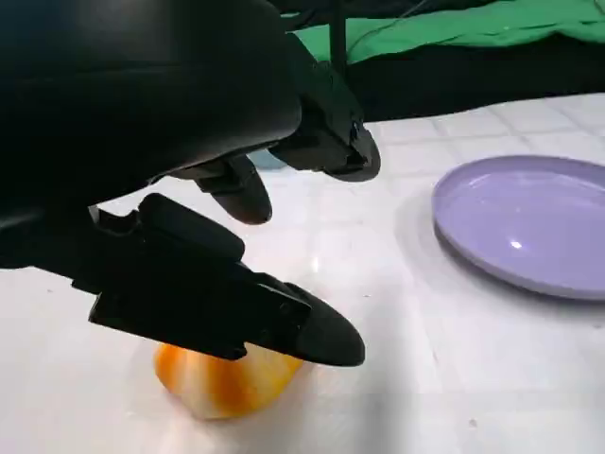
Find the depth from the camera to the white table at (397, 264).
0.316 m
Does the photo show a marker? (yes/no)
No
